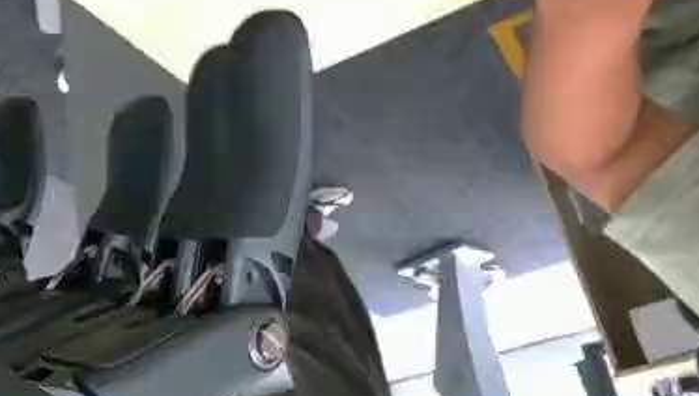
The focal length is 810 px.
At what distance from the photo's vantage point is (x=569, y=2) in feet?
1.530

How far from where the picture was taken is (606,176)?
2.117 feet

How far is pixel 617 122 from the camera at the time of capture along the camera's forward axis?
1.969 ft

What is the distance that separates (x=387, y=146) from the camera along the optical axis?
2518 mm

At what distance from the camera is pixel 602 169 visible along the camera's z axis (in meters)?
0.642

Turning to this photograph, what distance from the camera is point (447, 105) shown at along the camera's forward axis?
7.776 feet

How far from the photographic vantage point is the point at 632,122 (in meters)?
0.623

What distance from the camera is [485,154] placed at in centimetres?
279.5

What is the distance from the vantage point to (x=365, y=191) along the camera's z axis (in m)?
2.825
